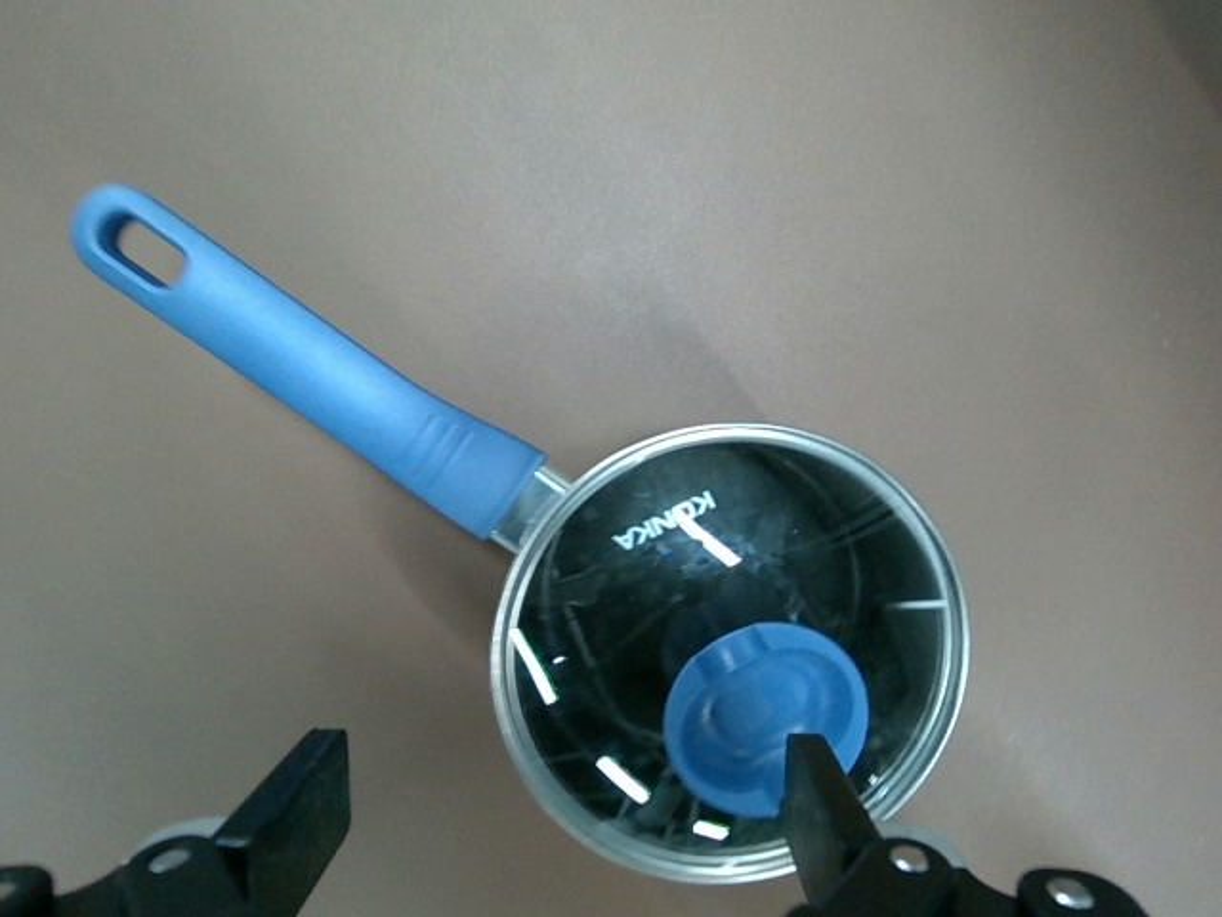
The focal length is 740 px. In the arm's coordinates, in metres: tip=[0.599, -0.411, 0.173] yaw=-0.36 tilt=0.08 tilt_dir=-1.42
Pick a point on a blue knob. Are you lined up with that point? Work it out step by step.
Blue knob: at (766, 723)
Where the gripper would land: (577, 597)
Error right in the image ~ 0.056 m
Error up in the image ~ -0.024 m
Image right, in the arm's axes = (cos(yaw), sin(yaw)) = (cos(-0.36), sin(-0.36)) = (0.936, -0.352)
Image up, in the arm's axes = (-sin(yaw), cos(yaw)) = (0.352, 0.936)
Move = error right * image right + error up * image up = 0.056 * (0.936, -0.352) + (-0.024) * (0.352, 0.936) = (0.044, -0.042) m
New position = tip + move = (0.599, -0.411) + (0.044, -0.042) = (0.643, -0.453) m
Distance to move = sqrt(0.044**2 + (-0.042)**2) = 0.061 m
Lined up (within 0.02 m)? 0.061 >= 0.02, so no
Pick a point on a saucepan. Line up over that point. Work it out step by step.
Saucepan: at (734, 648)
Where the gripper would land: (577, 597)
Error right in the image ~ 0.046 m
Error up in the image ~ 0.000 m
Image right, in the arm's axes = (cos(yaw), sin(yaw)) = (cos(-0.36), sin(-0.36)) = (0.936, -0.352)
Image up, in the arm's axes = (-sin(yaw), cos(yaw)) = (0.352, 0.936)
Move = error right * image right + error up * image up = 0.046 * (0.936, -0.352) + 0.000 * (0.352, 0.936) = (0.043, -0.016) m
New position = tip + move = (0.599, -0.411) + (0.043, -0.016) = (0.642, -0.427) m
Distance to move = sqrt(0.043**2 + (-0.016)**2) = 0.046 m
Lined up before moving (within 0.02 m)? 0.046 >= 0.02, so no
